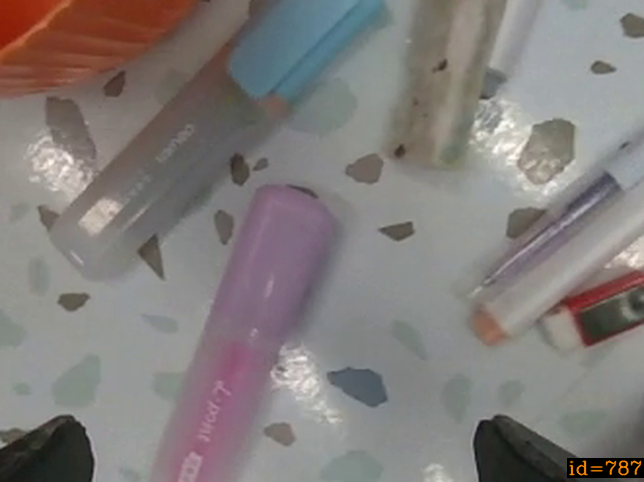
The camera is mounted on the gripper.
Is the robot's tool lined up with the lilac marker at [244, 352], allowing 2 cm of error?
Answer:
no
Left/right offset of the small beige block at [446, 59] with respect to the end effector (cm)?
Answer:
4.2 cm to the right
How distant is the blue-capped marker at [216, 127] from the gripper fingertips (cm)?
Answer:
around 10.3 cm
